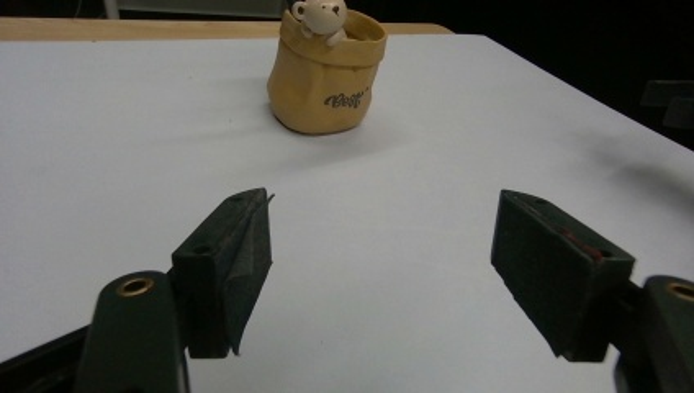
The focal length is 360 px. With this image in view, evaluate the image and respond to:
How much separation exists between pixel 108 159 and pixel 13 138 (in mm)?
54

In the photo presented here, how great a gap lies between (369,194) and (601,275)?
187mm

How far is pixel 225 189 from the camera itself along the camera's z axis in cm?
22.0

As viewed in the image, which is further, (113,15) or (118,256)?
(113,15)

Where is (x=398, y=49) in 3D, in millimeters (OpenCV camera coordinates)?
(69, -198, 477)

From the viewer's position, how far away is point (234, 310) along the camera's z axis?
0.248 ft

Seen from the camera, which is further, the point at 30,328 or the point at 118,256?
the point at 118,256

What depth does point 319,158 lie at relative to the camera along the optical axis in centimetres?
26.6

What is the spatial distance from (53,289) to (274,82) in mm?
188

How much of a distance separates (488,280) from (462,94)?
269 mm

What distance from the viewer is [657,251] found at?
28.4 centimetres

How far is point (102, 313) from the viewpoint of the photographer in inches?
2.28

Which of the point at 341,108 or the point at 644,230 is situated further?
the point at 644,230

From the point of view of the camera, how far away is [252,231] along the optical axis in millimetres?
86

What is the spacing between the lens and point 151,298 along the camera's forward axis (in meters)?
0.061

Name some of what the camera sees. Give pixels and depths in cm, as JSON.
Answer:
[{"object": "cup", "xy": [326, 76], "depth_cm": 25.0}]

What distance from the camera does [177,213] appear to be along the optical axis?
0.198 metres

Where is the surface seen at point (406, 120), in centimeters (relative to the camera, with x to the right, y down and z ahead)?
(5.7, -7.3, 34.1)
